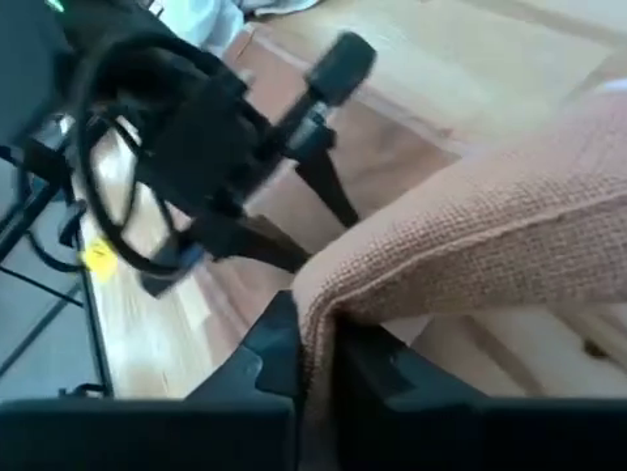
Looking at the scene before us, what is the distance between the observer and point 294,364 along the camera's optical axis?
6.5cm

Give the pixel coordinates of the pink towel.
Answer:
(510, 209)

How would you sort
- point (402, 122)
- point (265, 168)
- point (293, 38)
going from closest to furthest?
1. point (265, 168)
2. point (402, 122)
3. point (293, 38)

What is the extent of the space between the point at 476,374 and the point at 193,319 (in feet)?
0.678

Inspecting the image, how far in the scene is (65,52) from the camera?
156mm

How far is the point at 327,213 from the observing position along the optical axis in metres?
0.294

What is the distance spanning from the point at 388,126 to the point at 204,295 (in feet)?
0.613

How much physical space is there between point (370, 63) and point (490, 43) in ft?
0.365

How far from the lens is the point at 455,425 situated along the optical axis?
0.149 ft

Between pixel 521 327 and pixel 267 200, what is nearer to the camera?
pixel 521 327

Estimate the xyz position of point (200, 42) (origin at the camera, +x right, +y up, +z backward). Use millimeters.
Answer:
(-122, 207, -444)

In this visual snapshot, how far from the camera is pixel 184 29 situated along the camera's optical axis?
0.433m

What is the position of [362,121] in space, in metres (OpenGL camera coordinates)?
(0.035, 0.083, -0.312)

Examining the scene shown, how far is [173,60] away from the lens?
197 mm

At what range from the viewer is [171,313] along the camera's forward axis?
0.342 metres

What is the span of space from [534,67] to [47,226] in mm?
597

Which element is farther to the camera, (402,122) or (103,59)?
(402,122)

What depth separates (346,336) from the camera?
80 millimetres
